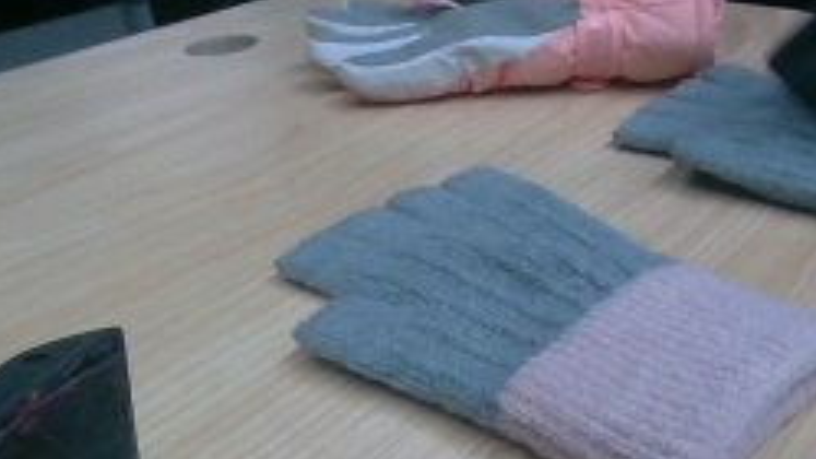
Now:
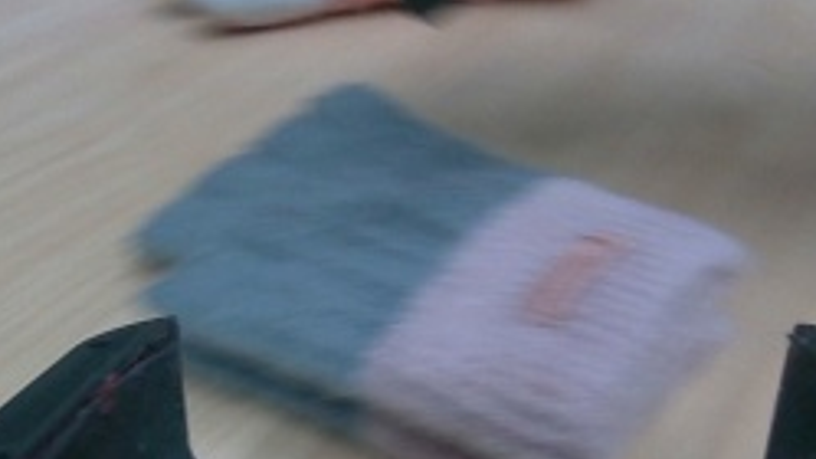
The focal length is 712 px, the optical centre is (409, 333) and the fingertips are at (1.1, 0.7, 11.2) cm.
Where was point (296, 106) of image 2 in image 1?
[425, 166]
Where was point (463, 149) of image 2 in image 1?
[585, 224]
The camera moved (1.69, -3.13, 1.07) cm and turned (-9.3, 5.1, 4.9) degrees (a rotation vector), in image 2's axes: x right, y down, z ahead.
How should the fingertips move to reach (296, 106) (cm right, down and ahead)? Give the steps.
In image 1: (425, 166)
Lens distortion: small
Corrected for the turn = (425, 166) rotated by (9.3, -5.1, -4.9) degrees = (340, 39)
Parallax in y = 39 − 106 = -67 px
Pixels from centre = 39 − 333 = -294 px
Depth = (focal length × move down − pixels from centre × move ahead) / parallax = (712 × (-3.13) − (-294) × 1.07) / (-67) = (-2228.56 − (-314.58)) / (-67) = -1913.98 / (-67) = 28.6 cm
Right of the camera = (x − centre x) × depth / focal length = (296 − 409) × 28.6 / 712 = -4.5 cm
Down from the camera = (y − centre y) × depth / focal length = (106 − 333) × 28.6 / 712 = -9.1 cm
From the fingertips = (right, down, depth) − fingertips = (-4.5, -9.1, 28.6) − (1.1, 0.7, 11.2) = (-5.6, -9.8, 17.4) cm
Would the fingertips close on that exact spot? no
